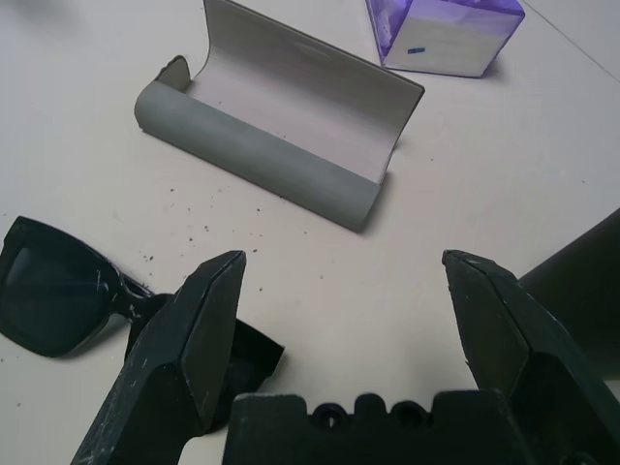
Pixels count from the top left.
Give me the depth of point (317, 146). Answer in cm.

26.0 cm

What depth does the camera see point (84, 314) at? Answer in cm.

16.9 cm

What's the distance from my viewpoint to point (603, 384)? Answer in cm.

6.8 cm

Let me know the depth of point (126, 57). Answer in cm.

26.8 cm

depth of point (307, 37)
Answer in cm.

23.4 cm

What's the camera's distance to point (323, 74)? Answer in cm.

25.1 cm

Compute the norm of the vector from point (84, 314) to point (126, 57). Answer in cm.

18.9 cm

